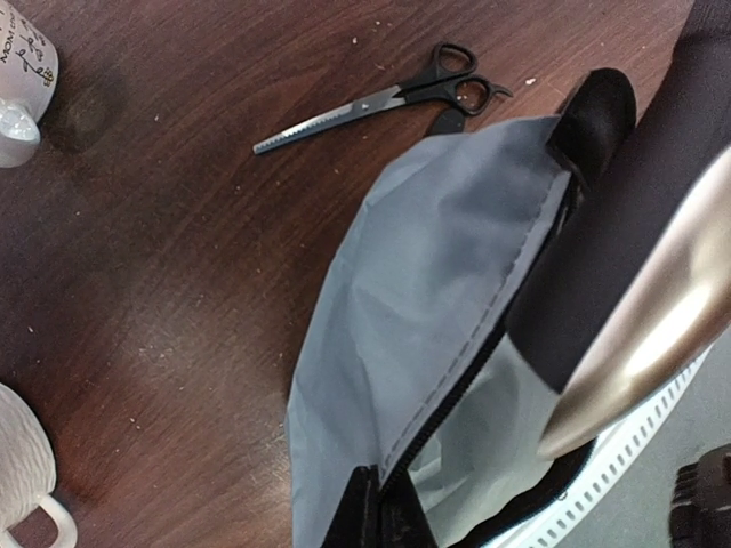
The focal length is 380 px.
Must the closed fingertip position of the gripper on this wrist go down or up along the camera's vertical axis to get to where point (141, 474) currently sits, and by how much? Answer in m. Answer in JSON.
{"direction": "down", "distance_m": 0.073}

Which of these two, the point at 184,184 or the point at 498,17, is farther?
the point at 498,17

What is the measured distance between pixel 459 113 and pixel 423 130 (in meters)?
0.03

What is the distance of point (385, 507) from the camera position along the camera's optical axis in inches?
2.94

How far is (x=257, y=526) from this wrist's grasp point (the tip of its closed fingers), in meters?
0.19

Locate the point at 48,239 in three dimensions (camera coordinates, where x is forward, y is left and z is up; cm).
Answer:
(18.1, 20.7, 2.9)

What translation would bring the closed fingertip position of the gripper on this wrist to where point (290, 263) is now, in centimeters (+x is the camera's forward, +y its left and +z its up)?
(11.9, 4.9, 6.5)

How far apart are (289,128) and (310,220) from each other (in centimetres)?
5.6

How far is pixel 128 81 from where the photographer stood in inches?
7.23

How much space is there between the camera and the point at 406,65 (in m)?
0.21

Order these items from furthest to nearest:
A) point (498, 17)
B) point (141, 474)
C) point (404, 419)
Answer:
point (498, 17) → point (141, 474) → point (404, 419)

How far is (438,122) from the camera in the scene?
220mm

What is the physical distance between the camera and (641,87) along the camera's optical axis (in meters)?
0.25

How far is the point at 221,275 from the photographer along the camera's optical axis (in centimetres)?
20.5

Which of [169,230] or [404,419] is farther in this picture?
[169,230]

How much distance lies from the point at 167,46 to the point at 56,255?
149 mm

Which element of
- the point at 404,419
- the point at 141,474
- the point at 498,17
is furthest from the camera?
the point at 498,17

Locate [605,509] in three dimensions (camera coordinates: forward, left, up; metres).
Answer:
(0.272, -0.214, -0.209)

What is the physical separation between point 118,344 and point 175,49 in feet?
0.61

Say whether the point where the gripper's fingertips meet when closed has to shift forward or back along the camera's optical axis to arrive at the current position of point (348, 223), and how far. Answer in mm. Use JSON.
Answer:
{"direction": "forward", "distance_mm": 124}

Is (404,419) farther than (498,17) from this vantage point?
No

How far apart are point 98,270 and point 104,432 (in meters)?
0.11

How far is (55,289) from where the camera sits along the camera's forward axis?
18.4cm

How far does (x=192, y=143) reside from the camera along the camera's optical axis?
0.643 feet

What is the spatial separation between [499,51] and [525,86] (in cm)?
3.1

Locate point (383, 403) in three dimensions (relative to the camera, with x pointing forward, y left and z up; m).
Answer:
(0.091, -0.002, -0.029)

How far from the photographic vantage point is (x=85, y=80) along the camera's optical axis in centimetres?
17.7
